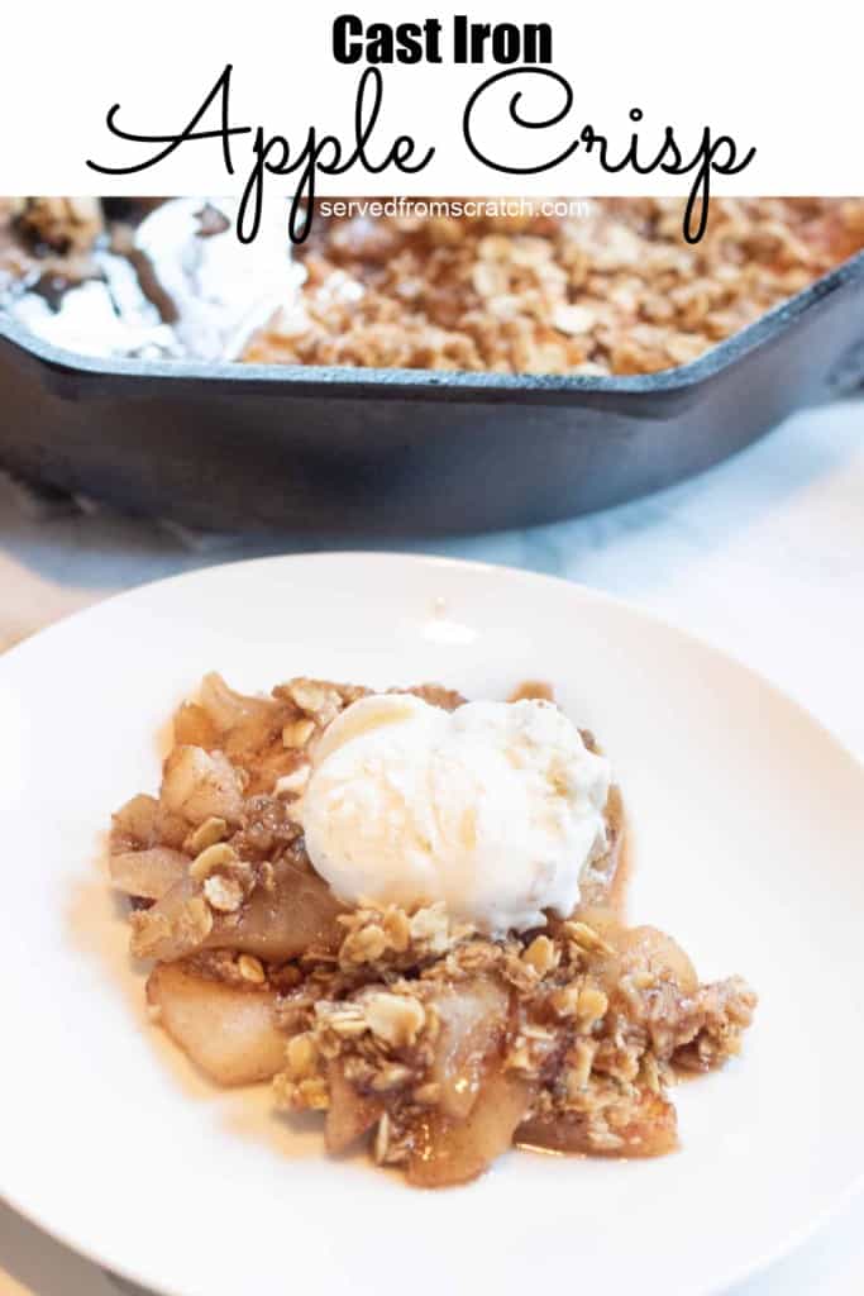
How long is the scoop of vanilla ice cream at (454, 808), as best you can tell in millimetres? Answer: Around 59 mm long.
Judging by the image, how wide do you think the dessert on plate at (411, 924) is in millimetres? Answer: Roughly 120 mm.
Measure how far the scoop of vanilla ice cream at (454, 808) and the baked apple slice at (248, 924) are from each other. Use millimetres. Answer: Somewhere around 47 mm.
